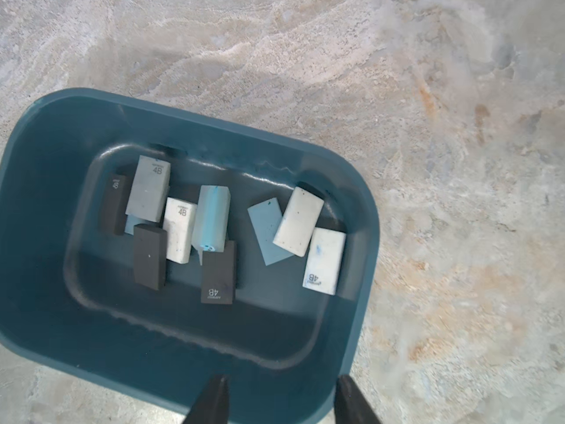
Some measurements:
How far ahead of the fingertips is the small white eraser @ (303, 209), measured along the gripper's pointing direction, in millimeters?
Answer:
143 millimeters
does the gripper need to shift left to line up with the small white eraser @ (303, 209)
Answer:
No
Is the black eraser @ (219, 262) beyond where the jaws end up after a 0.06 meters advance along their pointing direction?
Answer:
Yes
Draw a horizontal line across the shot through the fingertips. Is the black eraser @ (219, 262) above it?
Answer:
Yes
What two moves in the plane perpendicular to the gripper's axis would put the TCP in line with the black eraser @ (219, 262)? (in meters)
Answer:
Left: 0.050 meters and down: 0.035 meters
